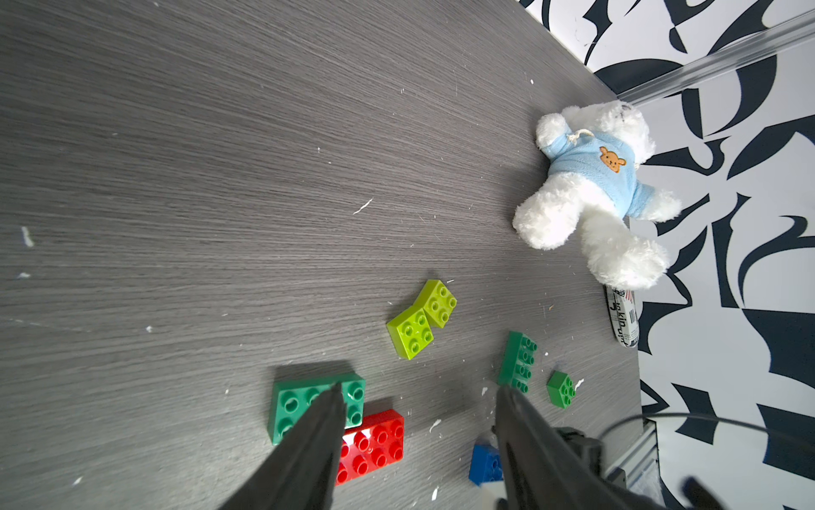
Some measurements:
Which side of the lime square brick at column 408, row 328, left or right, should a spoon go if it must sit between the lime square brick at column 408, row 328 and the orange bear-face badge in the picture?
Answer:
right
If the photo were rotated 180 degrees, which side of the orange bear-face badge would the lime square brick at column 408, row 328 be on, left or right?
Answer:
right
Compared with the orange bear-face badge, does the lime square brick at column 408, row 328 have more room between it and the photo's bottom edge?
Answer:
no
If someone viewed this photo upside down, would the lime square brick at column 408, row 328 look higher than the orange bear-face badge to them?
Answer:
yes
